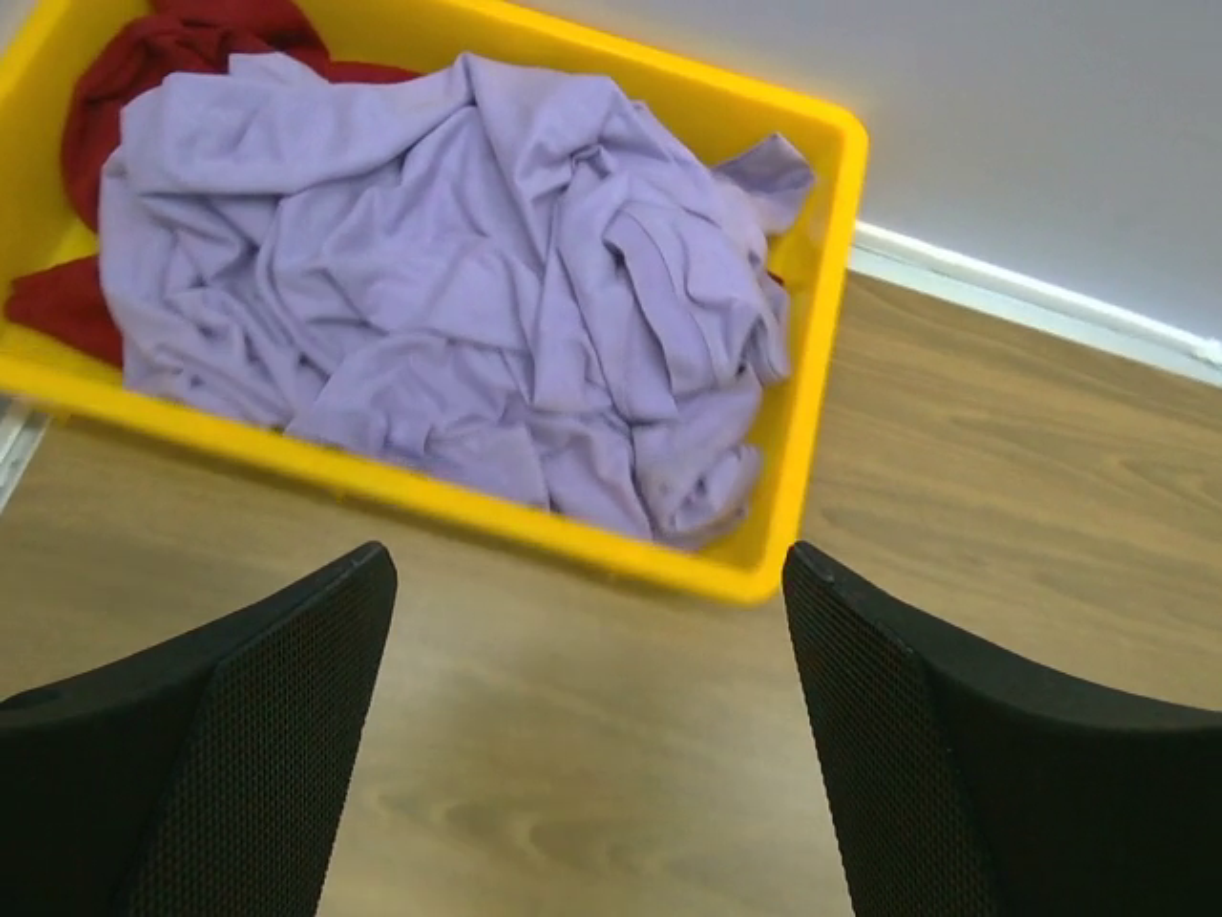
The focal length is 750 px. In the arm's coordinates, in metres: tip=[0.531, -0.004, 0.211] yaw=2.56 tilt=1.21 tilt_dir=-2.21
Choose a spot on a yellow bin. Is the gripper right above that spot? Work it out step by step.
Yellow bin: at (718, 113)
Spot straight below the gripper: (536, 650)
Error right in the image ~ 0.078 m
Error up in the image ~ 0.255 m
Image right, in the arm's axes = (cos(yaw), sin(yaw)) = (cos(2.56), sin(2.56)) = (-0.836, 0.549)
Image up, in the arm's axes = (-sin(yaw), cos(yaw)) = (-0.549, -0.836)
Move = error right * image right + error up * image up = 0.078 * (-0.836, 0.549) + 0.255 * (-0.549, -0.836) = (-0.205, -0.170) m
New position = tip + move = (0.531, -0.004) + (-0.205, -0.170) = (0.326, -0.174) m
Distance to move = sqrt((-0.205)**2 + (-0.170)**2) = 0.266 m
Lined up (within 0.02 m)? 0.266 >= 0.02, so no
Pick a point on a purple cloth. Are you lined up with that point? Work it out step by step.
Purple cloth: at (468, 276)
Spot straight below the gripper: (536, 650)
Error right in the image ~ -0.038 m
Error up in the image ~ 0.152 m
Image right, in the arm's axes = (cos(yaw), sin(yaw)) = (cos(2.56), sin(2.56)) = (-0.836, 0.549)
Image up, in the arm's axes = (-sin(yaw), cos(yaw)) = (-0.549, -0.836)
Move = error right * image right + error up * image up = -0.038 * (-0.836, 0.549) + 0.152 * (-0.549, -0.836) = (-0.052, -0.148) m
New position = tip + move = (0.531, -0.004) + (-0.052, -0.148) = (0.479, -0.152) m
Distance to move = sqrt((-0.052)**2 + (-0.148)**2) = 0.157 m
Lined up (within 0.02 m)? 0.157 >= 0.02, so no
